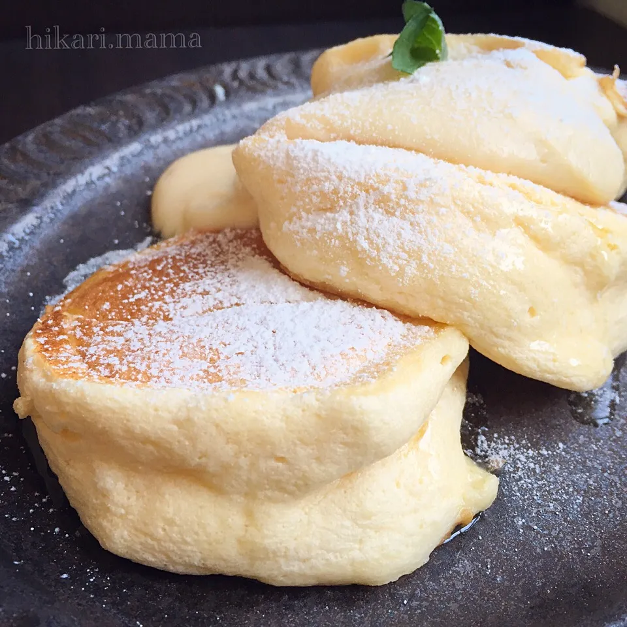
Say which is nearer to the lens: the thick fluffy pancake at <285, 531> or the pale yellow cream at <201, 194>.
That would be the thick fluffy pancake.
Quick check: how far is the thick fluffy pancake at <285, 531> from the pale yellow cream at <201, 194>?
About 12.3 centimeters apart.
